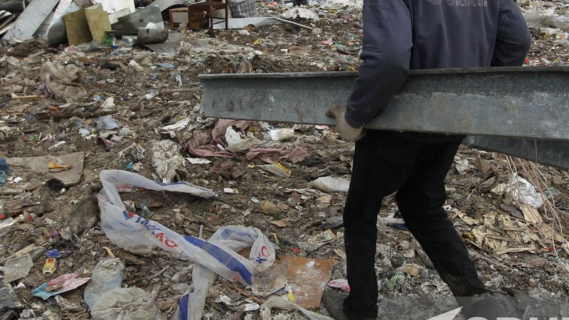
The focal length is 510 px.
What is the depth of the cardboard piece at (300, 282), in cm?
245.9
